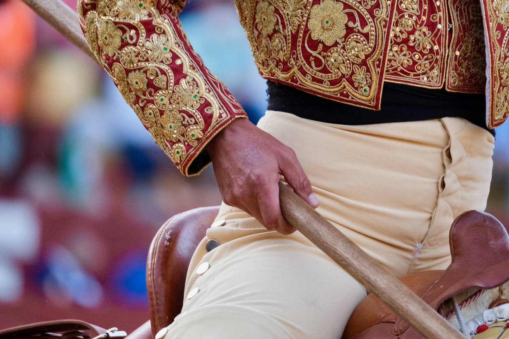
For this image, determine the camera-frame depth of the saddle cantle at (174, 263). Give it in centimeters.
approx. 143.6 cm
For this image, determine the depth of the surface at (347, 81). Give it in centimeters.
approx. 122.9 cm
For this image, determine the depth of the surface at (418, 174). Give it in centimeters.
approx. 124.1 cm
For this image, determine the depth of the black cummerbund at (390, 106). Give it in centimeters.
approx. 123.6 cm
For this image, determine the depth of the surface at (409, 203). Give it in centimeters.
approx. 123.6 cm
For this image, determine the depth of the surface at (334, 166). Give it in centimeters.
approx. 123.6 cm
